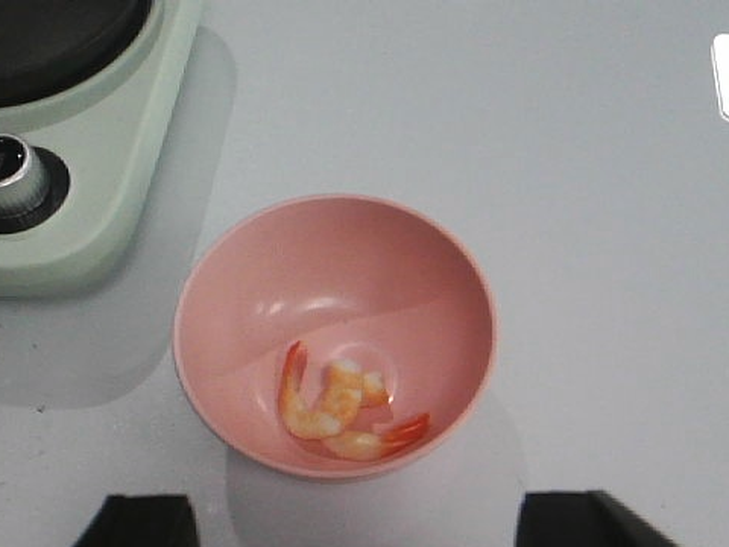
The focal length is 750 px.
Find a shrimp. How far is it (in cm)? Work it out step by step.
Location: (356, 444)
Edges: (333, 451), (425, 430)
Size in pixels = sqrt((425 - 333)**2 + (451 - 430)**2) = 94 px
True size ~ 4.1 cm
Depth = focal length * true size / size in pixels = 750 * 4.1 / 94 = 32.7 cm
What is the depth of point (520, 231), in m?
0.400
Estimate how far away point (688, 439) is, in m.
0.343
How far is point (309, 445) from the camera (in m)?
0.329
